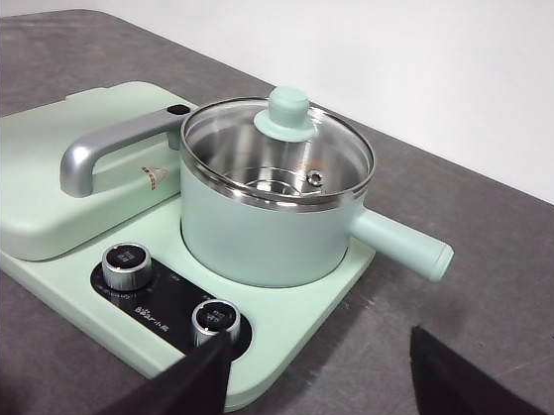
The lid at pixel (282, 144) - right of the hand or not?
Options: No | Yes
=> No
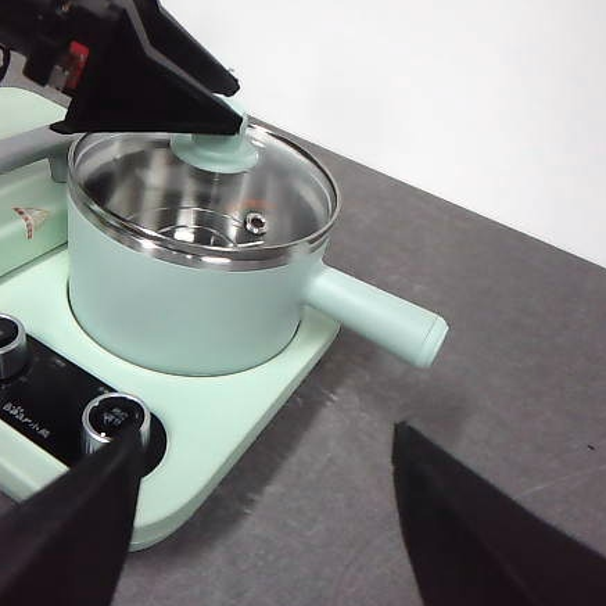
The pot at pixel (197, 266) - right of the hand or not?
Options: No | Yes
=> No
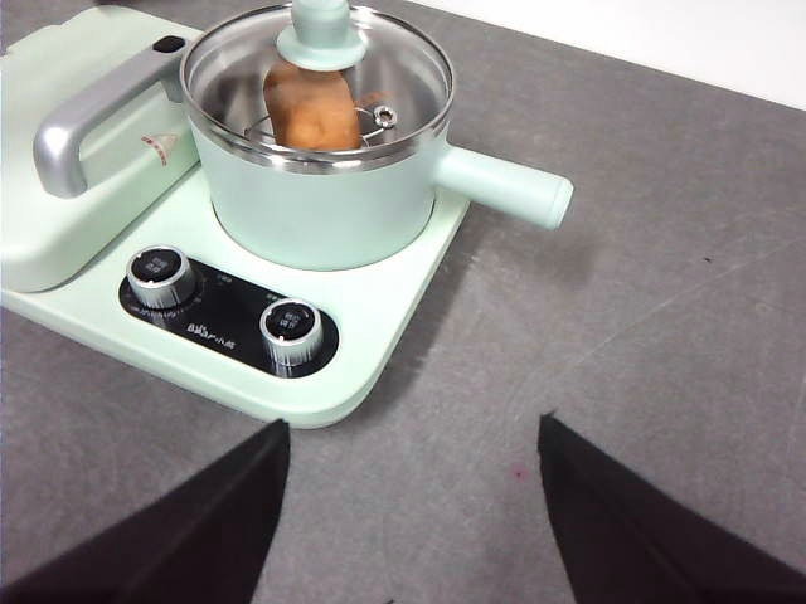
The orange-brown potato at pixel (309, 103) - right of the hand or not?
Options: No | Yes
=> No
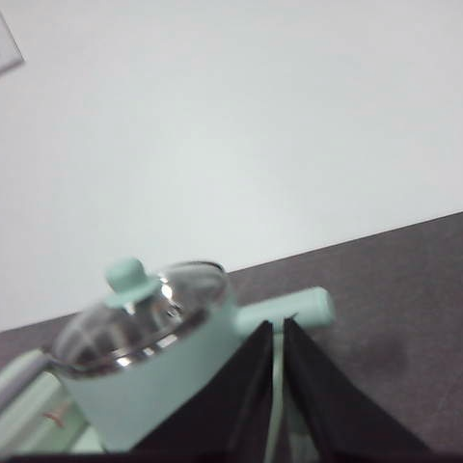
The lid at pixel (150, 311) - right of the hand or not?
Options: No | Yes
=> No
